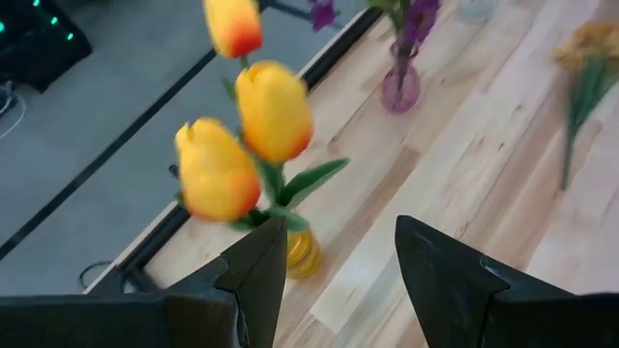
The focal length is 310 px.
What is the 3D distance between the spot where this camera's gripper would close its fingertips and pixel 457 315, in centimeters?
4.8

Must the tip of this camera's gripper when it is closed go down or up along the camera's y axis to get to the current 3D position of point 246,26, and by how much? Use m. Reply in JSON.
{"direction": "up", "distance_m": 0.103}

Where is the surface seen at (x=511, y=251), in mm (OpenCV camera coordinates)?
(243, 92, 380)

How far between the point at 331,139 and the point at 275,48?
61.00 inches

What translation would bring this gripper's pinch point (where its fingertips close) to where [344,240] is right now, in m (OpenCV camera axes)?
(0.033, 0.066, 0.312)

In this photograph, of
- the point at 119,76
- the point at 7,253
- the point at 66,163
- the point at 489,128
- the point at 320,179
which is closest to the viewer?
the point at 320,179

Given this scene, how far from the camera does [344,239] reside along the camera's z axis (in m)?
0.42

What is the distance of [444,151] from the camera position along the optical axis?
45.6 centimetres

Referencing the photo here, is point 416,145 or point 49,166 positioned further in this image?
point 49,166

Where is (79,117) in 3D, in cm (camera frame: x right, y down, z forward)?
(-140.1, -35.8, 186.5)

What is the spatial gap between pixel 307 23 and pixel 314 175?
194.4 cm

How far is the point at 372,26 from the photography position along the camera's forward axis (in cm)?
60.2

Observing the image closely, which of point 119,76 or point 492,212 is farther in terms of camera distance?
point 119,76

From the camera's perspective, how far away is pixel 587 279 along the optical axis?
1.158 feet

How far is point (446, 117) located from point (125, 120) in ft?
6.06

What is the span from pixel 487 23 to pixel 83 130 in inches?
81.53

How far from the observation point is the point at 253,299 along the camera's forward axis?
0.224 feet

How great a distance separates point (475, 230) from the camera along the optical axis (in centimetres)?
39.8

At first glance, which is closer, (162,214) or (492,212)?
(492,212)

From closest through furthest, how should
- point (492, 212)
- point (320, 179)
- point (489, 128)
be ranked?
1. point (320, 179)
2. point (492, 212)
3. point (489, 128)

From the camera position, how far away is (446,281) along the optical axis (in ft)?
0.24

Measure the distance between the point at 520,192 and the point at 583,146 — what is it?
116 mm

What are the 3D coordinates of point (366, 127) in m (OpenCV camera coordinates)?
(0.085, -0.079, 0.499)

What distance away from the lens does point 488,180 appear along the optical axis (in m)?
0.42

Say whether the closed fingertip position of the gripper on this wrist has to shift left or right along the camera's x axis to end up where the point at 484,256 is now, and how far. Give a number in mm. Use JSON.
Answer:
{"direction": "right", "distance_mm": 31}

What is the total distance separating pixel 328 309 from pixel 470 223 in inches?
8.37

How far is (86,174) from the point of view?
5.442ft
